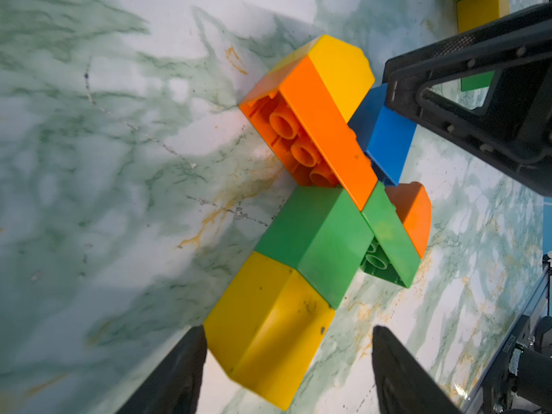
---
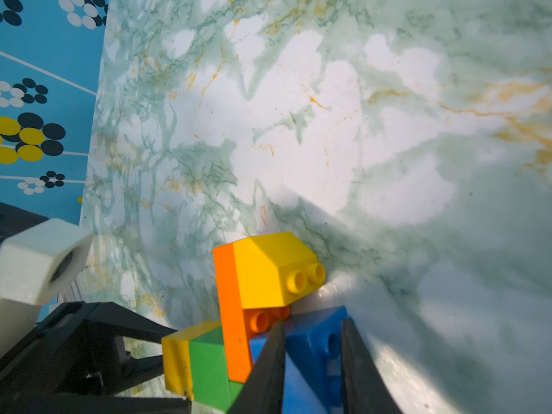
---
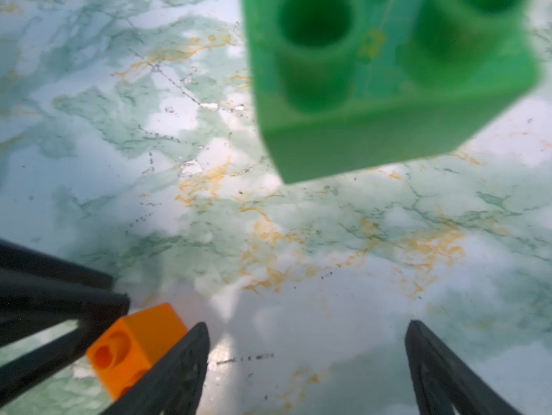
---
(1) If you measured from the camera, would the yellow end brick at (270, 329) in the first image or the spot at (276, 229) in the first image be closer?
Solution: the yellow end brick at (270, 329) in the first image
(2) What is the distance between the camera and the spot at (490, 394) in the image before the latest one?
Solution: 7.1cm
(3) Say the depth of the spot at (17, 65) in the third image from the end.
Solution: 7.5cm
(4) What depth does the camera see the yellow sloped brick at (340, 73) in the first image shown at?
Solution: 10.8cm
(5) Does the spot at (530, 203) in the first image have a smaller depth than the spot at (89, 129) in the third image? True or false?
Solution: false
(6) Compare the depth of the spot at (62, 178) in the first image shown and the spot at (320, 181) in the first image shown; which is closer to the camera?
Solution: the spot at (62, 178) in the first image shown
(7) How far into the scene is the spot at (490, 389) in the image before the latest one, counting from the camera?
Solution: 7.1cm
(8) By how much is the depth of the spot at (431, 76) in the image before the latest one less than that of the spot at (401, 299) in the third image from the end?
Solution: 12.4cm
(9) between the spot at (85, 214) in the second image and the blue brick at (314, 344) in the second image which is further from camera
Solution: the spot at (85, 214) in the second image
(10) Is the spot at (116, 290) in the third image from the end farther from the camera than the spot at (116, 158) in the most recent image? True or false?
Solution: false
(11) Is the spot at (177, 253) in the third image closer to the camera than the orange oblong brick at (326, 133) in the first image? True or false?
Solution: false
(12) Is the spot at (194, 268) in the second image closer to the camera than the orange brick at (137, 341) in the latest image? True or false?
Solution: false
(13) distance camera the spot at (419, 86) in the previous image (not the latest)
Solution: 8.7cm
